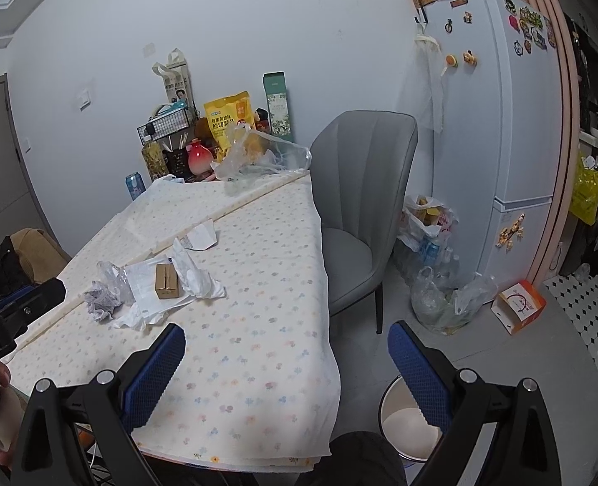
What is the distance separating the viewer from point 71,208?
1.210 metres

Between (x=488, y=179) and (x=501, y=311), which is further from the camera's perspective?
(x=501, y=311)

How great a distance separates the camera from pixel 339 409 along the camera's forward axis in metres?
0.806

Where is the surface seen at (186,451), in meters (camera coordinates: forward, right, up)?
(0.163, -0.103, -0.195)

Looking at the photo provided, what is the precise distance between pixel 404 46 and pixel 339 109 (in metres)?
0.493

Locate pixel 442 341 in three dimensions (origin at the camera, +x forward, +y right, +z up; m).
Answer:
(0.949, 0.646, -0.431)

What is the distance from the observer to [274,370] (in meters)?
0.239

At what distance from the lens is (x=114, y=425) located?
0.040 m

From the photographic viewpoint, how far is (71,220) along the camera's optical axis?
4.113ft

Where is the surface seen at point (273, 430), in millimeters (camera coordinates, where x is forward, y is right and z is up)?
(184, -20, -167)

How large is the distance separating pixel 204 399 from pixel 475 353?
1127 millimetres

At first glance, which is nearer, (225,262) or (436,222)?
(225,262)

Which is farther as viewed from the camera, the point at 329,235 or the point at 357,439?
the point at 329,235

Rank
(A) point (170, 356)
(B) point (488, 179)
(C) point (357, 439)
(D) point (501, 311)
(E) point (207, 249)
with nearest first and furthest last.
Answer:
(A) point (170, 356)
(C) point (357, 439)
(E) point (207, 249)
(B) point (488, 179)
(D) point (501, 311)

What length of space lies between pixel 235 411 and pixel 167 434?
0.261 ft

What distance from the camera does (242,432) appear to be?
18.3cm

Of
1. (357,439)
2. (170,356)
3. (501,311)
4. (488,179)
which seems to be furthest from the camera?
(501,311)

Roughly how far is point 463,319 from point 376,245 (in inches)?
23.42

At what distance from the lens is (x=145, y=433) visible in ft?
0.570

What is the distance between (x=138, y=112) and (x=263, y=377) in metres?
1.339

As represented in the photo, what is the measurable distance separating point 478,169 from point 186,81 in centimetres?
130.6

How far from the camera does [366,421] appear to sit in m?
0.745

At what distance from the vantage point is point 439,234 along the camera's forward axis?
104.8 cm
